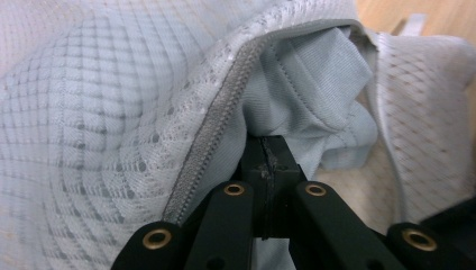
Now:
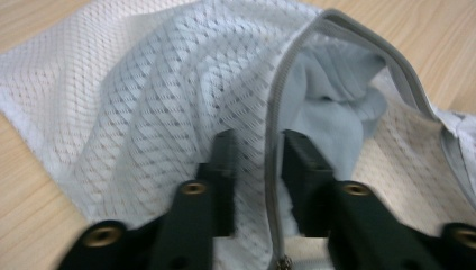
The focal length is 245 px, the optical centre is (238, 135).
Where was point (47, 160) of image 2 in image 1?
out of view
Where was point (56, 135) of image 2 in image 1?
out of view
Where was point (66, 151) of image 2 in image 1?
out of view
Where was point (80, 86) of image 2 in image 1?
out of view
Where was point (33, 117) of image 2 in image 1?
out of view
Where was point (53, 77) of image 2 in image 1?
out of view
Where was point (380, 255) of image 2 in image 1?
on the gripper
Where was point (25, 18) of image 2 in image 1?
out of view
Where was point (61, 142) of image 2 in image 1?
out of view
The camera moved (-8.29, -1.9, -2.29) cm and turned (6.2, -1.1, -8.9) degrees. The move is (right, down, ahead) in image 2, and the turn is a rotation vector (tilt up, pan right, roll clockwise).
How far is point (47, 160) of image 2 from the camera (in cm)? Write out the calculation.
In image 1: out of view, so can't triangulate
Depth by eye ≈ 17.1 cm
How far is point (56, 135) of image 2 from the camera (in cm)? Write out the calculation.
In image 1: out of view, so can't triangulate
Depth by eye ≈ 17.9 cm
